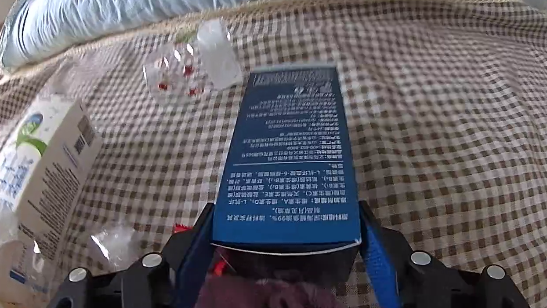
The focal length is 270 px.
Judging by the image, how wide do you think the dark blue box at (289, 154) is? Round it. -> 6 centimeters
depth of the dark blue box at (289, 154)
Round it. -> 12 centimeters
